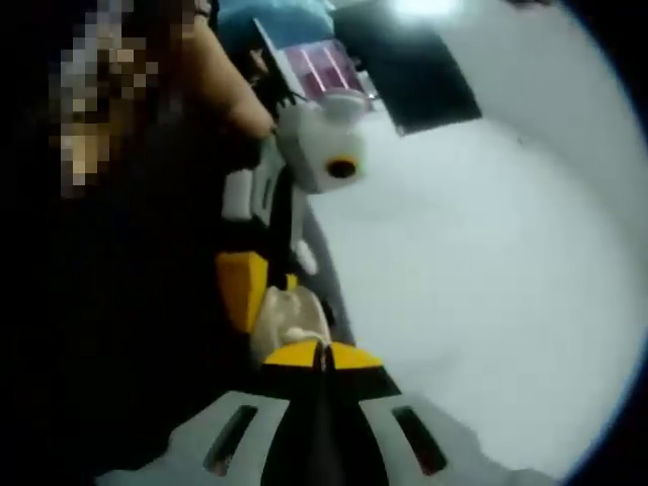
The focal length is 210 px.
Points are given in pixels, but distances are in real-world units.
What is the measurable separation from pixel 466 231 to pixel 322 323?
2.775 feet

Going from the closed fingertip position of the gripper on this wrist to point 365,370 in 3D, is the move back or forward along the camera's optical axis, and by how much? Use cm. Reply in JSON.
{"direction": "back", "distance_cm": 4.5}

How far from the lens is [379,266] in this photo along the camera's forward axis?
0.798 m

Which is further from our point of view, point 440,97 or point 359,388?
point 440,97

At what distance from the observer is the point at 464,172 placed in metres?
0.949

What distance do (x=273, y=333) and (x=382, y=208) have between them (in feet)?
3.121

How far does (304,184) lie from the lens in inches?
7.28

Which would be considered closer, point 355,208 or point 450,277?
point 450,277

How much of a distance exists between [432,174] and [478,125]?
0.906 m

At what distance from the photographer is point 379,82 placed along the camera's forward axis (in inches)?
22.78

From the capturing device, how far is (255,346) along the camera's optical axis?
116 millimetres

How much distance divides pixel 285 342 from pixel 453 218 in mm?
915

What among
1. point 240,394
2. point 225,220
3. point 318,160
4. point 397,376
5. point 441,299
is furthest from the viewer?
point 441,299

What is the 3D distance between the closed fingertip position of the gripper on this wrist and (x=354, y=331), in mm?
596

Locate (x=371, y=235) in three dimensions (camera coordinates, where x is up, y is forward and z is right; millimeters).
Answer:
(37, 909, 202)

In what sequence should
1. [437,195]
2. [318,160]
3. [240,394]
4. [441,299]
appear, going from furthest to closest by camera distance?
[437,195]
[441,299]
[318,160]
[240,394]

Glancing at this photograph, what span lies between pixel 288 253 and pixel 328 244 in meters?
0.788

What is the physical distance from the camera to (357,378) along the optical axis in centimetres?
7.7

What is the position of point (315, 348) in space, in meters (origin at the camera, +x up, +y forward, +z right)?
(-0.057, 0.106, -0.005)

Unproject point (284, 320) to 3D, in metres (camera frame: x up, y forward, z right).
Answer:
(-0.049, 0.130, -0.026)

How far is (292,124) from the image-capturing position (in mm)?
141

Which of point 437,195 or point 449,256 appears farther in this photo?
point 437,195

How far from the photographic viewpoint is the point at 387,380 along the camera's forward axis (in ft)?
0.236

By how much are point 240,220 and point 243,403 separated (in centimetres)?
9.6

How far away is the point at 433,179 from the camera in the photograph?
992mm

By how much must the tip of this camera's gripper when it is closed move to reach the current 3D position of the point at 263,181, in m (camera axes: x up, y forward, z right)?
(0.096, 0.003, -0.050)

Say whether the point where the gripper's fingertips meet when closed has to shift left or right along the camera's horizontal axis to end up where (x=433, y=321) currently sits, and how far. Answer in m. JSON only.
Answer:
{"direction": "right", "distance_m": 0.338}
